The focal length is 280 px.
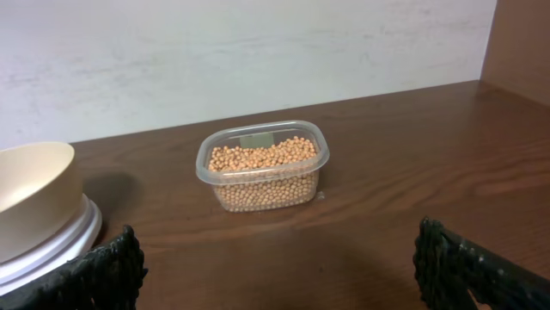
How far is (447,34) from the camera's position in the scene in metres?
0.574

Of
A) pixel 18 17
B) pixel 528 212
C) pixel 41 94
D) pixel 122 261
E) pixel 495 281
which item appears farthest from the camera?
pixel 41 94

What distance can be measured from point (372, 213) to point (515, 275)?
0.920ft

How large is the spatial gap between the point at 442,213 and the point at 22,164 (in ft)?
1.695

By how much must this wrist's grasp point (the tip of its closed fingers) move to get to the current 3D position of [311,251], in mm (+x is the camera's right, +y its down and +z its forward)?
(41, 68, 197)

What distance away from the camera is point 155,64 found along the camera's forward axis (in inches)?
21.24

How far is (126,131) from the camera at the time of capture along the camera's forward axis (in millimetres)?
602

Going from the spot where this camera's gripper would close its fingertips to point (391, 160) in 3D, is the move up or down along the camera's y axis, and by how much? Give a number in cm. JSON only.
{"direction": "up", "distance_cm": 2.4}

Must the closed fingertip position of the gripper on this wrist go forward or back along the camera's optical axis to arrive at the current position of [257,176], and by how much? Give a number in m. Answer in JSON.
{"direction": "forward", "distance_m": 0.212}

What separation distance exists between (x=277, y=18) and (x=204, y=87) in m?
0.195

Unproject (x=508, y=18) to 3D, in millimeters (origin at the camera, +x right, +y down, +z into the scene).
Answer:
(454, -260, 532)

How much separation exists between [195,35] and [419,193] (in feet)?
1.509

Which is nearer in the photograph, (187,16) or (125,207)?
(125,207)

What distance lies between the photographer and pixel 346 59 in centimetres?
57.6

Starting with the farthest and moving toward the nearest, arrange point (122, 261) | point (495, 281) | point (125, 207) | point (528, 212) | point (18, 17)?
point (18, 17)
point (125, 207)
point (528, 212)
point (122, 261)
point (495, 281)

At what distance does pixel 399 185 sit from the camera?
14.25 inches

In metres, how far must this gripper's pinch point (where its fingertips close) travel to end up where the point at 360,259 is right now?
0.214

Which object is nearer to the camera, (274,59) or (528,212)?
(528,212)

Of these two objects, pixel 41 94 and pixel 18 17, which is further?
pixel 41 94

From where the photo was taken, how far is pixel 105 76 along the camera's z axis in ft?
1.769

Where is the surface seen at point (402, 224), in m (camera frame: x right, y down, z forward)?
(0.144, 0.078, 0.307)

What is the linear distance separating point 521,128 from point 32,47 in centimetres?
85.0

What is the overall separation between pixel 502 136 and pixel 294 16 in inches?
15.86

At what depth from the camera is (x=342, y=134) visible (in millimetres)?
493

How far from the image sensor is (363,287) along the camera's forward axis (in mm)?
252

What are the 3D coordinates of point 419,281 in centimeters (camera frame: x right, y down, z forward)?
(4.7, 4.1, 8.8)

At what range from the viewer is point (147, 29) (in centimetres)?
50.8
